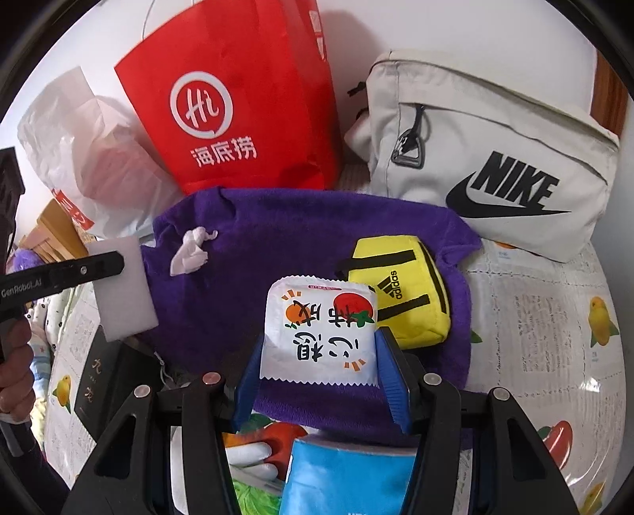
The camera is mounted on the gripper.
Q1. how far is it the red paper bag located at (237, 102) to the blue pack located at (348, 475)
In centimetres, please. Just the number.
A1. 29.9

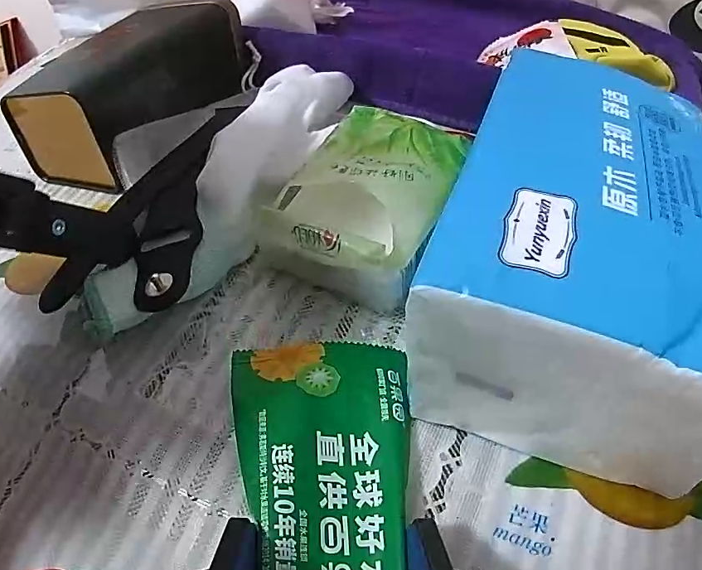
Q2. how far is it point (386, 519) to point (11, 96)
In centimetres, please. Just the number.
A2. 26.6

